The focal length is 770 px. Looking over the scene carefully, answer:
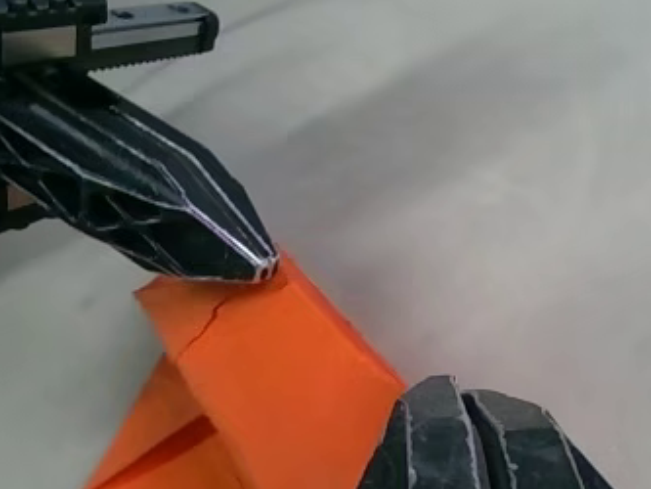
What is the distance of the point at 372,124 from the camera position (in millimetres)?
223

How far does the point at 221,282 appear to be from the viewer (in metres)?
0.164

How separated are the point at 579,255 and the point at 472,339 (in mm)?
30

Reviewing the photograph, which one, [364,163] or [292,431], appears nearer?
[292,431]

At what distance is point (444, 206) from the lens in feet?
0.610

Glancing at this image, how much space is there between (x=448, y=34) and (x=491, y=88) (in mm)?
35

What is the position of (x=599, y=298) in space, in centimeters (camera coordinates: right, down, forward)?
(5.5, 1.1, 14.8)

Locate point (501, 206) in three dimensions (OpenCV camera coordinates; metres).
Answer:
(0.042, -0.009, 0.179)

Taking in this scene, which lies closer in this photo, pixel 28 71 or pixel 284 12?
pixel 28 71

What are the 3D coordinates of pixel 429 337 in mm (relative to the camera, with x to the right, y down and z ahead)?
(22, 19, 157)

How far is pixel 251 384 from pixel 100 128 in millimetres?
64

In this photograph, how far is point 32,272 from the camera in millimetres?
260

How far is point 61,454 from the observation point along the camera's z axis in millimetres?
193

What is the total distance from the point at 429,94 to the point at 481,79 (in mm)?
16

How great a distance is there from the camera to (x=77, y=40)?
0.180 meters

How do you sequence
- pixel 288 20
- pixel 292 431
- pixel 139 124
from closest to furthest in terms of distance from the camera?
pixel 292 431 → pixel 139 124 → pixel 288 20

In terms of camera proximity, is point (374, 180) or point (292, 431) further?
point (374, 180)

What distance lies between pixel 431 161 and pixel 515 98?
0.029m

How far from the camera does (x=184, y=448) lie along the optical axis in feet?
0.522

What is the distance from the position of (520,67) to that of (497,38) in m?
0.019

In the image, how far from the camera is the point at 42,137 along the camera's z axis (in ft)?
0.530

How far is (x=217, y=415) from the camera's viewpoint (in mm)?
138

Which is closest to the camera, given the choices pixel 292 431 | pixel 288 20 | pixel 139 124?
pixel 292 431
